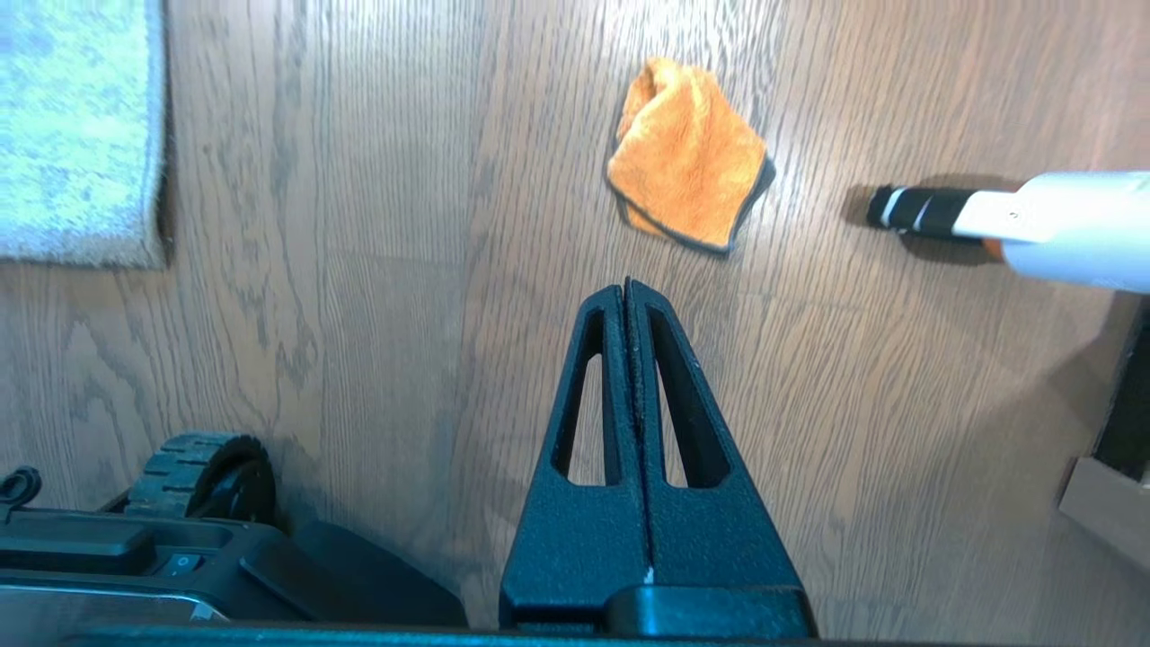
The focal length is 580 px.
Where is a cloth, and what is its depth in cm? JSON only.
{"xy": [688, 167], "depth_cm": 46.5}
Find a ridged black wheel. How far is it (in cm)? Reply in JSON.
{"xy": [205, 479], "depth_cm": 46.9}
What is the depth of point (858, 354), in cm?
53.5
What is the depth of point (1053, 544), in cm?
57.5
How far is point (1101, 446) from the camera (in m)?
0.547
